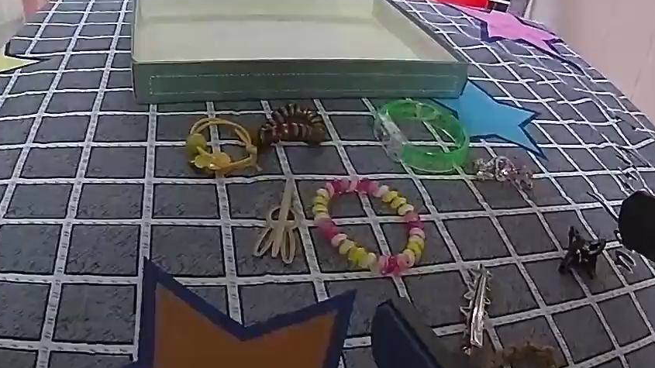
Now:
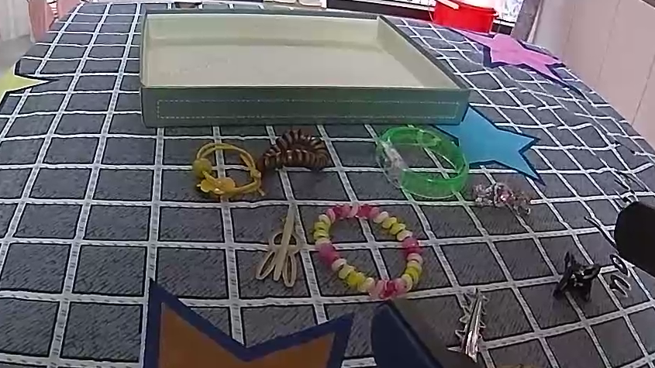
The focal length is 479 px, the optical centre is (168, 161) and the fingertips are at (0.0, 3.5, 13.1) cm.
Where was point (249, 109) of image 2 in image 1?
[244, 84]
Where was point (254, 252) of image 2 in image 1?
[251, 228]
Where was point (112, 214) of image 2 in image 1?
[104, 192]
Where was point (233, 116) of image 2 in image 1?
[228, 91]
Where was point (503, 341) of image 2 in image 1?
[509, 317]
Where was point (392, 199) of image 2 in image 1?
[392, 173]
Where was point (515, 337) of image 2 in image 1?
[521, 313]
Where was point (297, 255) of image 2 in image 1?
[295, 230]
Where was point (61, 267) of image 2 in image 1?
[52, 248]
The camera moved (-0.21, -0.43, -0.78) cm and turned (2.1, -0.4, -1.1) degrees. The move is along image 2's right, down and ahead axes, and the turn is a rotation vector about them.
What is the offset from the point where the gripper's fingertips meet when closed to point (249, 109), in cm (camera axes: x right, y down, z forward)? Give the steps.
Same point in image 1: (244, 84)
Lens distortion: small
Without the rotation = (244, 84) rotated by (-2.1, 0.4, 1.1) degrees = (248, 103)
Shift in y = 103 - 109 = -6 px, too small to triangulate
Estimated depth ≈ 36.4 cm
Right of the camera ≈ 6.3 cm
Down from the camera ≈ -4.0 cm
From the fingertips = (right, down, depth) - fingertips = (6.3, -4.0, 36.4) - (0.0, 3.5, 13.1) = (6.3, -7.5, 23.3) cm
Between the fingers? no
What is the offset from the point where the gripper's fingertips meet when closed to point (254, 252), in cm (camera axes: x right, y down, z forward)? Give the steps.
Same point in image 1: (251, 228)
Lens distortion: small
Without the rotation = (251, 228) rotated by (-2.1, 0.4, 1.1) degrees = (253, 248)
Shift in y = 248 - 252 = -4 px, too small to triangulate
Estimated depth ≈ 26.0 cm
Right of the camera = (x - centre x) * depth / focal length = (254 - 168) * 26.0 / 479 = 4.7 cm
Down from the camera = (y - centre y) * depth / focal length = (252 - 161) * 26.0 / 479 = 4.9 cm
From the fingertips = (right, down, depth) - fingertips = (4.7, 4.9, 26.0) - (0.0, 3.5, 13.1) = (4.7, 1.4, 12.9) cm
Between the fingers? no
